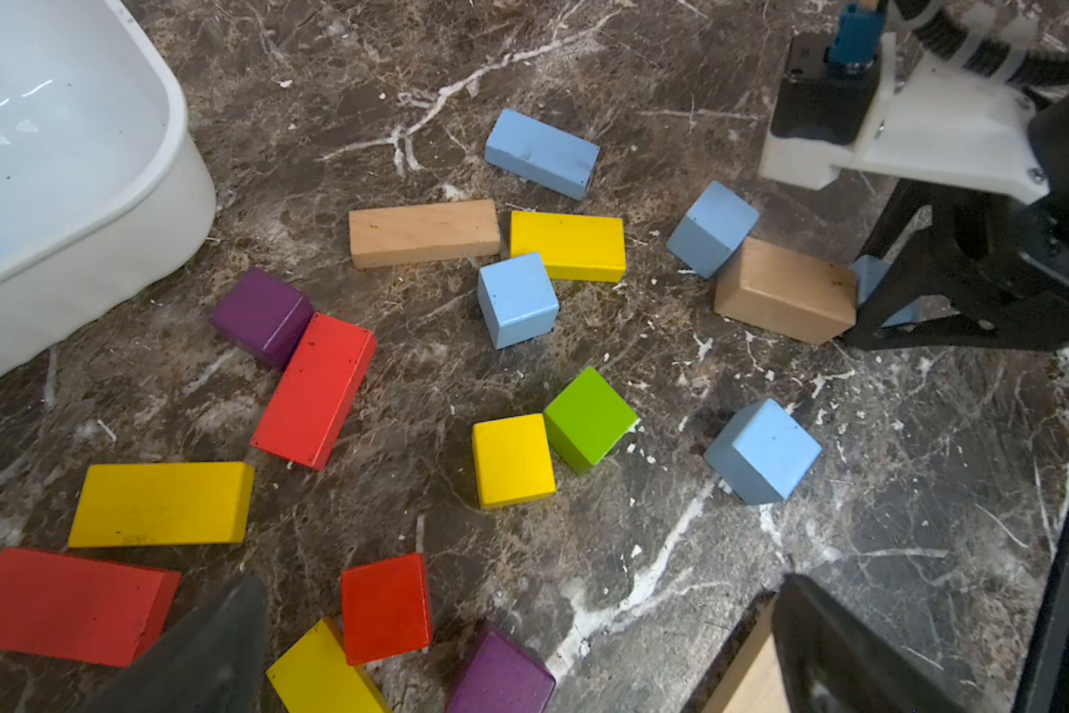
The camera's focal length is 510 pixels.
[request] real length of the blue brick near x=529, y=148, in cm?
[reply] 6.0cm
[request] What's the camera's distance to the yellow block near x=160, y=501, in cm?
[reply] 20.0cm
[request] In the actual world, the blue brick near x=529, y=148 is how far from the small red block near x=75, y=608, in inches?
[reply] 10.6in
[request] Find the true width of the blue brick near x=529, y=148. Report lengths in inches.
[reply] 1.2in
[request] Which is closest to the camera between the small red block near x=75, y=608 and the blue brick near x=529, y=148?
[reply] The small red block
